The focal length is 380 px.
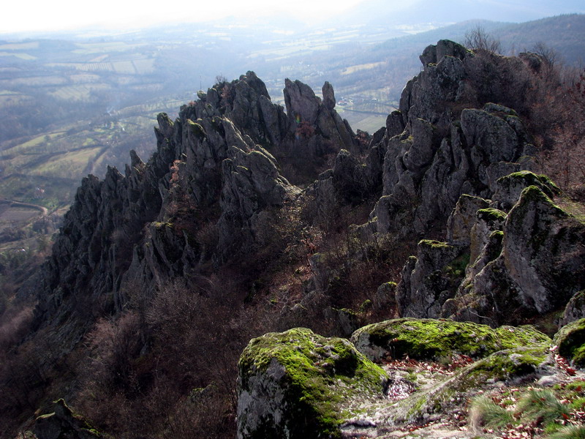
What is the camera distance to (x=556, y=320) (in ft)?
39.1

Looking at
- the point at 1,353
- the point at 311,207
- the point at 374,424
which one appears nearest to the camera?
the point at 374,424

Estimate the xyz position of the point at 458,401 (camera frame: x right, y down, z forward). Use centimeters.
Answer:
(335, 366, 755)

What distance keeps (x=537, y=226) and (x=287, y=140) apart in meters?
55.3

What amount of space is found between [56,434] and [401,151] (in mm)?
34856

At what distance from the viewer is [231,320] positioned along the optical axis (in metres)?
30.0

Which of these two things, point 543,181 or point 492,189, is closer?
point 543,181

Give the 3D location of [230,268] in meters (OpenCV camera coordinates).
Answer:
(-7.13, 5.69, 43.25)

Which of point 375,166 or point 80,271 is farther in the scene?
point 80,271

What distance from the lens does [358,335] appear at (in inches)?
491

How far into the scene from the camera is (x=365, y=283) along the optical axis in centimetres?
2823

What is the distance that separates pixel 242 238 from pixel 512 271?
35.0m

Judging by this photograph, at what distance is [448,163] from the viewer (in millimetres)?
29766

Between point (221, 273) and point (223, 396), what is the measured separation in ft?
63.9

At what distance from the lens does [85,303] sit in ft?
204

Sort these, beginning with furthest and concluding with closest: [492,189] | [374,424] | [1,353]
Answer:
[1,353] > [492,189] > [374,424]

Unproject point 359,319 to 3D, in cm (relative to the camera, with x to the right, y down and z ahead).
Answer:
(415, 619, 2325)

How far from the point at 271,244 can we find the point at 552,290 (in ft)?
106

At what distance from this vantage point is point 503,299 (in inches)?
565

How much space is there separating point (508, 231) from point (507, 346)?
578cm

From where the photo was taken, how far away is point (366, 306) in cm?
2483

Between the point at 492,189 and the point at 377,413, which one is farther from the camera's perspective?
the point at 492,189

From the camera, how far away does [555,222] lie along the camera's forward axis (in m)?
13.1
